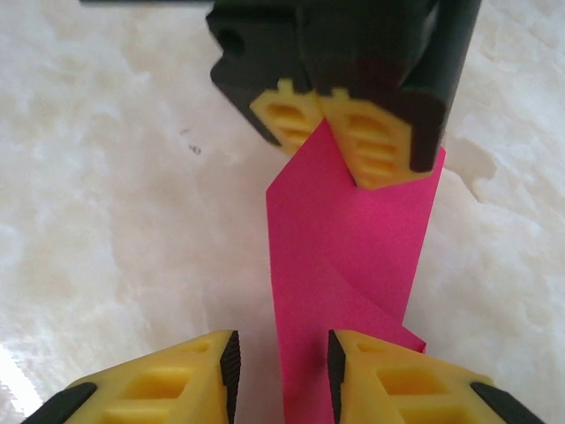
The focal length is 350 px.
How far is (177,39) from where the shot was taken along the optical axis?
0.557ft

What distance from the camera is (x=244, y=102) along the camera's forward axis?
87 millimetres

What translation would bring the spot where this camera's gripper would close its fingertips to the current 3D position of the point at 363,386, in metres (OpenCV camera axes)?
(0.014, -0.004, -0.030)

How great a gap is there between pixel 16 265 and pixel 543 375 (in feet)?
0.69

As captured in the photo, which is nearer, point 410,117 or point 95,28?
point 410,117

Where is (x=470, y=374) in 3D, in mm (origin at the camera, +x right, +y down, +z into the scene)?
(36, 31, 66)

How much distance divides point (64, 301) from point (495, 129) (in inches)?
8.43

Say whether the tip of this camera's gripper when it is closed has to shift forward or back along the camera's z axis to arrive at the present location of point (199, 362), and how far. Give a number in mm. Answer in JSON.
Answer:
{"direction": "back", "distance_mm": 22}

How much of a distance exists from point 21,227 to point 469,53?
0.24 m

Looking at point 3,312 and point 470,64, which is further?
point 470,64

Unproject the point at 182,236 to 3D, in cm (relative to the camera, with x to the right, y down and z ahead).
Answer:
(-4.0, 0.8, 13.7)

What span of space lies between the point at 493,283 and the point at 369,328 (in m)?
0.07

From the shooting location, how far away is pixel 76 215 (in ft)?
0.44

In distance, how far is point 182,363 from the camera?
0.07m

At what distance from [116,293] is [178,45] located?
0.12m

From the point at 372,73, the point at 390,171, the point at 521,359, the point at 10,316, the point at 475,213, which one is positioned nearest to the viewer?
the point at 372,73

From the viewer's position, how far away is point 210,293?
131mm

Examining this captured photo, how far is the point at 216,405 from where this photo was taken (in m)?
0.07

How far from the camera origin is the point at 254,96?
8.3 centimetres

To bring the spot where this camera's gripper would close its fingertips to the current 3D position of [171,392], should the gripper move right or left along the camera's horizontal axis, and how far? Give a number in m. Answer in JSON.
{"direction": "left", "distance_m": 0.024}

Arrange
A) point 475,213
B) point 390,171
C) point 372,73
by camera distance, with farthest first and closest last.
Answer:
point 475,213, point 390,171, point 372,73

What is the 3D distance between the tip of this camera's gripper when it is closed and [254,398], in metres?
0.04

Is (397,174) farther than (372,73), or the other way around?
(397,174)

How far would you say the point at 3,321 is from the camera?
117mm

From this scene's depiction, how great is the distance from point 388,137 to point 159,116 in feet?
0.37

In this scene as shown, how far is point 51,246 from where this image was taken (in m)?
0.13

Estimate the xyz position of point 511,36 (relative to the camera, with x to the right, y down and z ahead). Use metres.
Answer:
(0.140, -0.110, 0.211)
